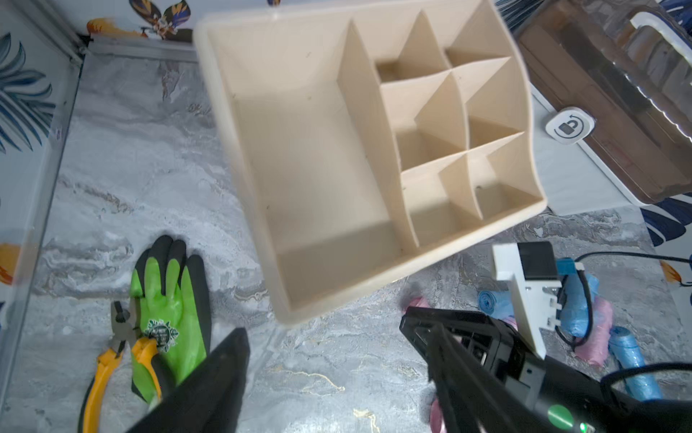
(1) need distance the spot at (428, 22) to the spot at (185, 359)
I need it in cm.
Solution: 42.7 cm
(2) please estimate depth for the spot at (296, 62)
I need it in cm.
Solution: 16.7 cm
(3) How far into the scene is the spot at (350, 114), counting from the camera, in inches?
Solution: 7.4 in
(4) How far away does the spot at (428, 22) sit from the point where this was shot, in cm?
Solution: 16.5 cm
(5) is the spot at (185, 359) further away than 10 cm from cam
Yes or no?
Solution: Yes
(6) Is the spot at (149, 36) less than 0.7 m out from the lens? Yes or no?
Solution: Yes
